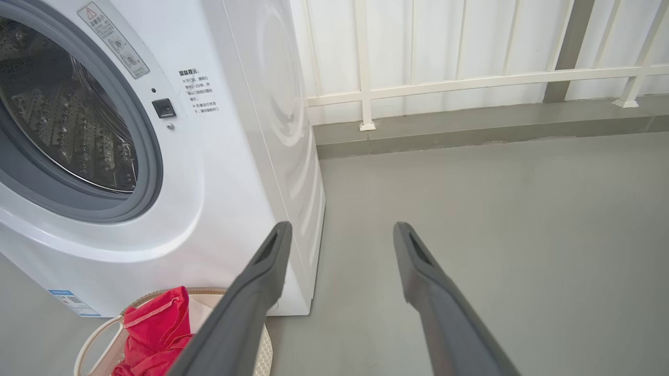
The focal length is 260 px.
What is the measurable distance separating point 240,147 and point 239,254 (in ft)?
0.678

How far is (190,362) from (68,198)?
589mm

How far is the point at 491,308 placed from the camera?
523 millimetres

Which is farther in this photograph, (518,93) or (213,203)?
(518,93)

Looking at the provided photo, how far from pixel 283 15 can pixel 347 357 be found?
683mm

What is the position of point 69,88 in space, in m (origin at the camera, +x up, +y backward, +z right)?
(0.224, -0.557, -0.605)

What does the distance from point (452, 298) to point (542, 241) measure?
2.530 ft

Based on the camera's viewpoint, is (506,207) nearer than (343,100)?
Yes

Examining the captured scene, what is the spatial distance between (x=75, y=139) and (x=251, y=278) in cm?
73.1

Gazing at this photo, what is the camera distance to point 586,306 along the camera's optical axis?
19.37 inches

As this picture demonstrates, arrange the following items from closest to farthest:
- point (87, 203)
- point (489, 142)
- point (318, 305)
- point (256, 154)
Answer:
1. point (256, 154)
2. point (87, 203)
3. point (318, 305)
4. point (489, 142)

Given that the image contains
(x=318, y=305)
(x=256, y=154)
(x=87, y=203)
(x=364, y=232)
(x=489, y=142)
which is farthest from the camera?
(x=489, y=142)

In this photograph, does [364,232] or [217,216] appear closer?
[217,216]

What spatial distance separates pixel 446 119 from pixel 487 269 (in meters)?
0.830

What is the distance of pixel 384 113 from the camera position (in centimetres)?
132.1

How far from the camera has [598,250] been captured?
0.592 m

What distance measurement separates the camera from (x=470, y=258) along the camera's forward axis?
2.092 feet

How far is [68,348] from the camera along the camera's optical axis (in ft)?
1.875

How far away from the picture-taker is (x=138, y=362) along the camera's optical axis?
39.2 cm

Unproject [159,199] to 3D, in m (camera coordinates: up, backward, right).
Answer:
(-0.021, -0.408, -0.281)

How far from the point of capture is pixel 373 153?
117.0cm

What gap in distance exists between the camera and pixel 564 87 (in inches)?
46.34

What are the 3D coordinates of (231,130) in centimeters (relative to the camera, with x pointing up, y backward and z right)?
(7.0, -31.7, -12.8)
